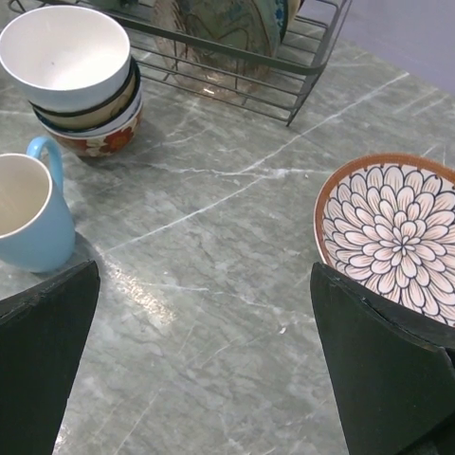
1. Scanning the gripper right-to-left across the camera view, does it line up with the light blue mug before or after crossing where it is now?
after
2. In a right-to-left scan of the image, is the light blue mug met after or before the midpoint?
after
